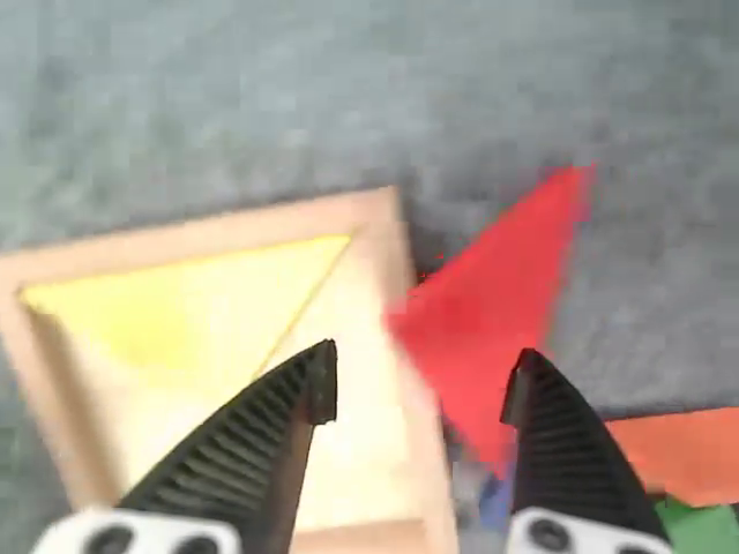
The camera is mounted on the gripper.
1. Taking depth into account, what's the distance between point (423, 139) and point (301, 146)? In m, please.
My estimate is 0.033 meters.
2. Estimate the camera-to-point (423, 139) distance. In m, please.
Around 0.142 meters.
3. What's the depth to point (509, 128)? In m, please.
Somewhere near 0.139 meters.
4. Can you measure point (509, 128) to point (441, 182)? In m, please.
About 0.022 meters apart.
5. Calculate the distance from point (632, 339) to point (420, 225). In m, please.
Approximately 0.070 meters.
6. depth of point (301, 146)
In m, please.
Depth: 0.145 meters.
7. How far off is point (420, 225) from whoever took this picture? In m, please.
Approximately 0.148 meters.
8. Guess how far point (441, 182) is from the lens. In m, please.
0.144 meters.
